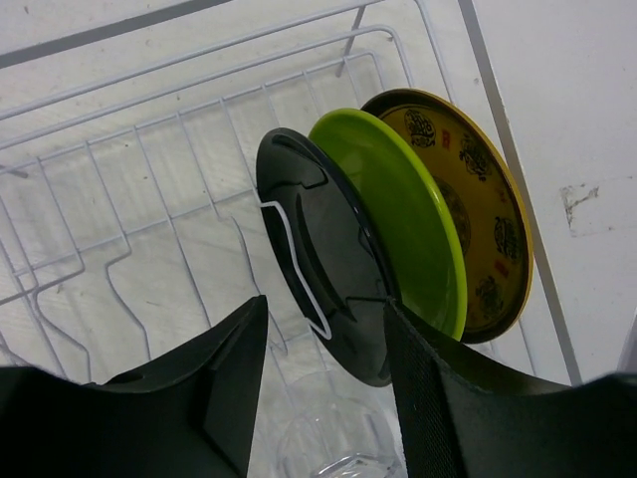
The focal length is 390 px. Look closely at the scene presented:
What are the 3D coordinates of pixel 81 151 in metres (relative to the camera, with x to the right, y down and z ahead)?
(-0.168, -0.064, 0.264)

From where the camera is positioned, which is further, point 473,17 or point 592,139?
point 592,139

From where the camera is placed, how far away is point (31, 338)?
27.0cm

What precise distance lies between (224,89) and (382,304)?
0.198 metres

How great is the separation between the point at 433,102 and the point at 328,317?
0.121m

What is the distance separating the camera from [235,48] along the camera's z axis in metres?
0.274

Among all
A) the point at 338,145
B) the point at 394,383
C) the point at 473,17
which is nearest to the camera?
the point at 394,383

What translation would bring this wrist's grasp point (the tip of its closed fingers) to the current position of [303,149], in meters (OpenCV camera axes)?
(-0.009, -0.059, 0.021)

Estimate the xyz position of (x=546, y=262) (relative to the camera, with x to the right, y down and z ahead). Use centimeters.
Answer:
(18.6, 1.4, 32.7)

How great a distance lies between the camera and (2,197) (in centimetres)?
25.9

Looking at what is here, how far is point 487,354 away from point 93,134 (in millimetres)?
342

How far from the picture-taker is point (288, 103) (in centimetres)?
28.2

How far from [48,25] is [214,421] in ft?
0.980

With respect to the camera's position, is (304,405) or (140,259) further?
(304,405)

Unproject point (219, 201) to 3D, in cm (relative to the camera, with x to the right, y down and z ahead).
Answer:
(-7.7, -3.1, 28.2)

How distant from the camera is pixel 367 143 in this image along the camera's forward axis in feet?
0.588

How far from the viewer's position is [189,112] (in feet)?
0.894

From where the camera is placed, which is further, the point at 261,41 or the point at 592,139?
the point at 592,139

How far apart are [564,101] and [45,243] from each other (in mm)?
408

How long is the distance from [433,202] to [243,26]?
20.7 cm

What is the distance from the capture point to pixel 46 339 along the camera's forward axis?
0.887ft

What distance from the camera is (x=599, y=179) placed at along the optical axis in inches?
12.90

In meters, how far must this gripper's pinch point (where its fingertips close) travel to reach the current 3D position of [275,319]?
0.155

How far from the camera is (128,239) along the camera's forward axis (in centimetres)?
27.5

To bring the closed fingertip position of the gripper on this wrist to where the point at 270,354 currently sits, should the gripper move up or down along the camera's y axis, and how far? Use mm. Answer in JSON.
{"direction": "down", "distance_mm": 65}

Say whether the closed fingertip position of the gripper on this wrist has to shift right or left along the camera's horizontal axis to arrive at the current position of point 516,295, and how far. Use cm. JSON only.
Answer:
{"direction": "right", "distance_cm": 9.1}

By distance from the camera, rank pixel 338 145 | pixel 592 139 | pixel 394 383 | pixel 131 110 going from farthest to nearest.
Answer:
1. pixel 592 139
2. pixel 131 110
3. pixel 338 145
4. pixel 394 383
